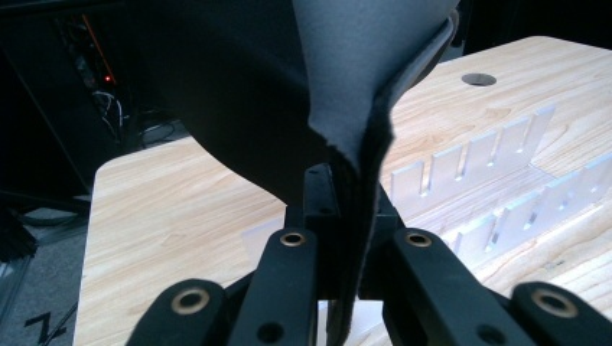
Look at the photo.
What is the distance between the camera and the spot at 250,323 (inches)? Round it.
2 inches.
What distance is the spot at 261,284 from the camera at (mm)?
60 millimeters.
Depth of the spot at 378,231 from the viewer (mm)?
80 millimeters.
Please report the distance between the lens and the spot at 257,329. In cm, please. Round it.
5 centimeters.
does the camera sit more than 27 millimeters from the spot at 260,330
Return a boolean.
True
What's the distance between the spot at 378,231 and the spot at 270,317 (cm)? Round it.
4 centimeters.
